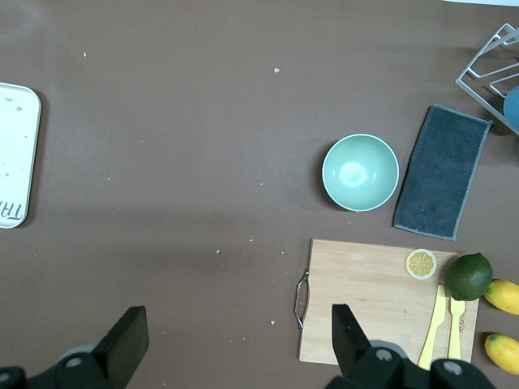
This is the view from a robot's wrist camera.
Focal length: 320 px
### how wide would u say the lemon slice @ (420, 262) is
2.3 inches

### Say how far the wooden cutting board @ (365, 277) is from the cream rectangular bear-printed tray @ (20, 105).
28.0 inches

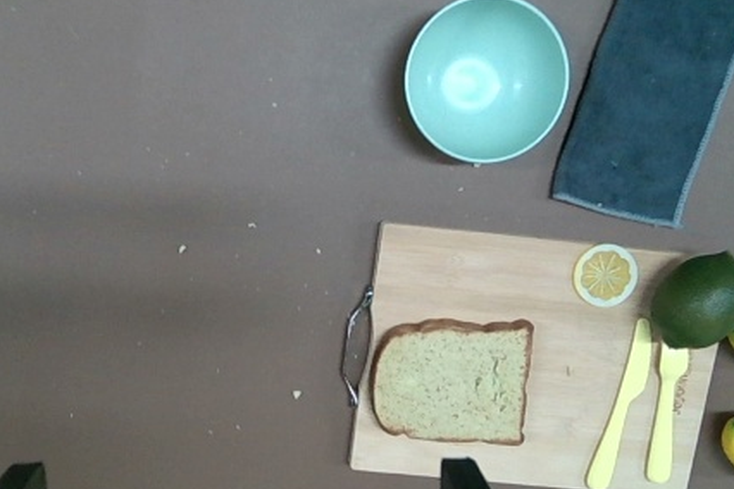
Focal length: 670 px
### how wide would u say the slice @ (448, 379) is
5.5 inches

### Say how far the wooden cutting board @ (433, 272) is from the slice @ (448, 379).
3.7 inches

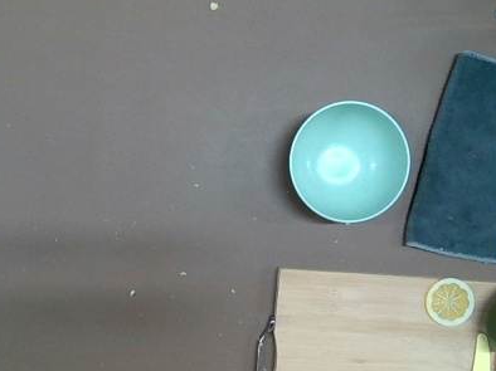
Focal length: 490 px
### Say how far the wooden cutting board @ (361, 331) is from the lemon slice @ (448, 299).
4.3 inches

